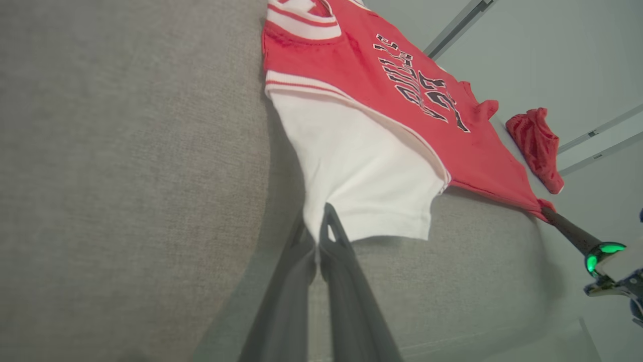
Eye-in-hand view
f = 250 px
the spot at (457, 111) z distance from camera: 335 mm.
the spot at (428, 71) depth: 357 mm.
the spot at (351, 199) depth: 145 mm.
